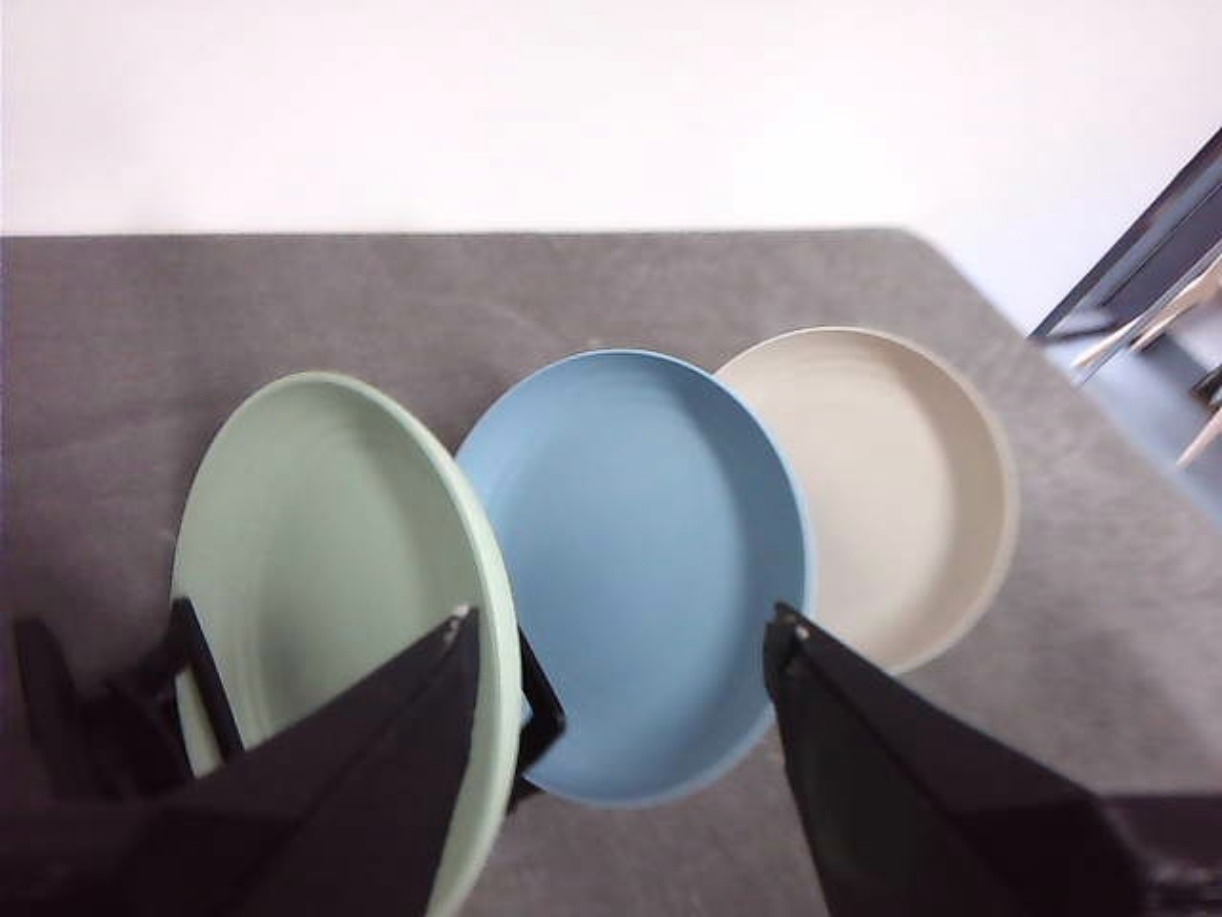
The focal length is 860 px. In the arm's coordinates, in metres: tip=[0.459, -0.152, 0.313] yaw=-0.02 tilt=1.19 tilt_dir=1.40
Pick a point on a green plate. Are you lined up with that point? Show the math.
Green plate: pixel (335, 574)
Spot straight below the gripper: below the picture
Error right in the picture ≈ -0.050 m
Error up in the picture ≈ 0.132 m
Picture right, in the arm's axes = (cos(yaw), sin(yaw)) = (cos(-0.02), sin(-0.02)) = (1.000, -0.020)
Picture up, in the arm's axes = (-sin(yaw), cos(yaw)) = (0.020, 1.000)
Move = error right × picture right + error up × picture up = -0.050 × (1.000, -0.020) + 0.132 × (0.020, 1.000) = (-0.047, 0.133) m
Target = tip + move = (0.459, -0.152) + (-0.047, 0.133) = (0.412, -0.019) m
Length of the move = √((-0.047)² + 0.133²) = 0.141 m
Lined up (within 0.02 m)? 0.141 ≥ 0.02, so no
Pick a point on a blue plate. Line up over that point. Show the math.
Blue plate: pixel (640, 562)
Spot straight below the gripper: below the picture
Error right in the picture ≈ 0.076 m
Error up in the picture ≈ 0.177 m
Picture right, in the arm's axes = (cos(yaw), sin(yaw)) = (cos(-0.02), sin(-0.02)) = (1.000, -0.020)
Picture up, in the arm's axes = (-sin(yaw), cos(yaw)) = (0.020, 1.000)
Move = error right × picture right + error up × picture up = 0.076 × (1.000, -0.020) + 0.177 × (0.020, 1.000) = (0.080, 0.175) m
Target = tip + move = (0.459, -0.152) + (0.080, 0.175) = (0.539, 0.023) m
Length of the move = √(0.080² + 0.175²) = 0.192 m
Already lined up (within 0.02 m)? 0.192 ≥ 0.02, so no
